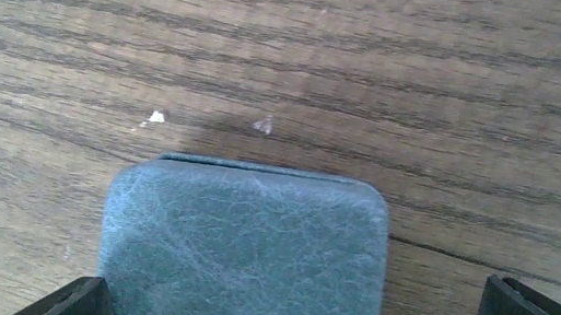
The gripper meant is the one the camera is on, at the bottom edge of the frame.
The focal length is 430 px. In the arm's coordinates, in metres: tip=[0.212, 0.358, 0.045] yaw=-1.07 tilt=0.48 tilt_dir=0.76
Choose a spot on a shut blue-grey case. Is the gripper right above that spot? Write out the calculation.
Shut blue-grey case: at (242, 260)
Spot straight below the gripper: (295, 304)
Offset right in the picture ~ -0.012 m
Offset up in the picture ~ 0.010 m
Picture right, in the arm's axes = (cos(yaw), sin(yaw)) = (cos(-1.07), sin(-1.07)) = (0.480, -0.877)
Picture up, in the arm's axes = (-sin(yaw), cos(yaw)) = (0.877, 0.480)
Move = offset right * picture right + offset up * picture up = -0.012 * (0.480, -0.877) + 0.010 * (0.877, 0.480) = (0.003, 0.015) m
New position = tip + move = (0.212, 0.358) + (0.003, 0.015) = (0.215, 0.373) m
Distance to move = sqrt(0.003**2 + 0.015**2) = 0.015 m
Lined up (within 0.02 m)? 0.015 < 0.02, so yes
